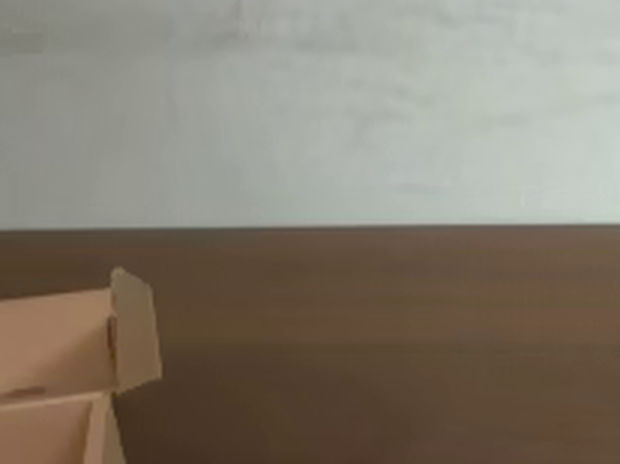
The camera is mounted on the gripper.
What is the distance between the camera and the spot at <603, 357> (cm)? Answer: around 46.1 cm
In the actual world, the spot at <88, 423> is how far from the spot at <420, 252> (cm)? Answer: around 33.3 cm
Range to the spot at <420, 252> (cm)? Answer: around 59.3 cm
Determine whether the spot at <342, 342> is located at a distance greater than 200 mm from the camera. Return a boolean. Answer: true
